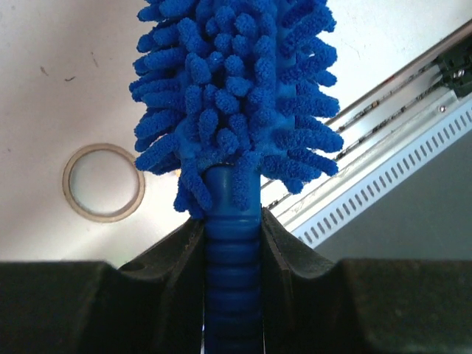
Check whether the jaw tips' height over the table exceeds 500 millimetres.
no

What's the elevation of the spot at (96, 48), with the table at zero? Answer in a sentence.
Relative to the table, the height of the spot at (96, 48) is 0 millimetres.

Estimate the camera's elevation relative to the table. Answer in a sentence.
The lens's height over the table is 364 millimetres.

